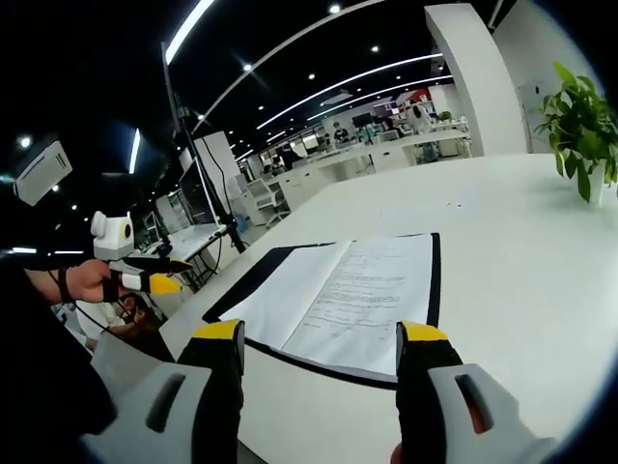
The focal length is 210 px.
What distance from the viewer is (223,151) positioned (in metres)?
4.259

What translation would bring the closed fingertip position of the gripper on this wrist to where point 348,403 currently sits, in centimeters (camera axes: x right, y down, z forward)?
(3.0, 12.0, 4.0)

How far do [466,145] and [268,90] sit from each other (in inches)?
163.29

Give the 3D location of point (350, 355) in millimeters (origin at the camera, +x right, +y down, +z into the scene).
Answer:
(40, 142, 213)

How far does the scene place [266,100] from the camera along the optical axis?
4.088 m

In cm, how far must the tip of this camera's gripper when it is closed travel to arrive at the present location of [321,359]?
13.6

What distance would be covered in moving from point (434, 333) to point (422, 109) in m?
4.739

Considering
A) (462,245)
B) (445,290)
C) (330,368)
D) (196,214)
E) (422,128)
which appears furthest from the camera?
(422,128)

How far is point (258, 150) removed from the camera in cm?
539.8

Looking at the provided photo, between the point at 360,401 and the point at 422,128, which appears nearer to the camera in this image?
the point at 360,401

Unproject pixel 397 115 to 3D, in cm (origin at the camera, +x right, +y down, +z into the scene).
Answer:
(198.5, -297.3, 411.3)

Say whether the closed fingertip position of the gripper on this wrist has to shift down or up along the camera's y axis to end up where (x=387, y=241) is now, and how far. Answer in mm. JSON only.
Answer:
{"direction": "up", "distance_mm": 51}

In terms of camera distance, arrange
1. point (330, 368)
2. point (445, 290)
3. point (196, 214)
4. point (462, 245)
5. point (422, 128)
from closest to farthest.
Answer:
point (330, 368), point (445, 290), point (462, 245), point (196, 214), point (422, 128)

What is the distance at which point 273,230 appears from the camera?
82.8 centimetres

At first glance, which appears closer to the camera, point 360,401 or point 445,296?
point 360,401

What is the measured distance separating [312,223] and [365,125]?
546.4 cm

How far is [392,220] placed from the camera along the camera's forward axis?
0.505 m

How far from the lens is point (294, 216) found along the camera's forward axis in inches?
35.81

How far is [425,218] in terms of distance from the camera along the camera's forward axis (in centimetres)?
44.7

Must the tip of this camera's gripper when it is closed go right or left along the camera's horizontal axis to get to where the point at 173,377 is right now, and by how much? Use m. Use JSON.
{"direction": "left", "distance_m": 0.049}

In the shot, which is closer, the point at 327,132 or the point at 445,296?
the point at 445,296

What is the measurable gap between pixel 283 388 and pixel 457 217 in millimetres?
473

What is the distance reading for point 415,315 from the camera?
0.745ft

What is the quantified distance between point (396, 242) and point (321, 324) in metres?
0.230

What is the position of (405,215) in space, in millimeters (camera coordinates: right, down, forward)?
(235, -57, 507)

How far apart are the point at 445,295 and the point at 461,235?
0.164m

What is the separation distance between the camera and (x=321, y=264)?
0.439 m
